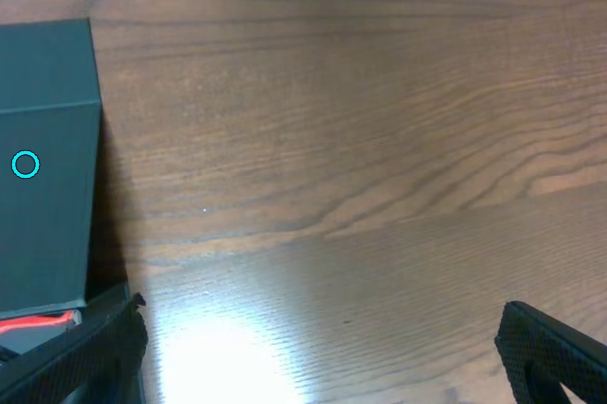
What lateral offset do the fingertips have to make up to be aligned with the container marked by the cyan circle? Estimate: 248 millimeters left.
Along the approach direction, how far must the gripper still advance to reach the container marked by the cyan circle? 219 millimeters along the approach axis.
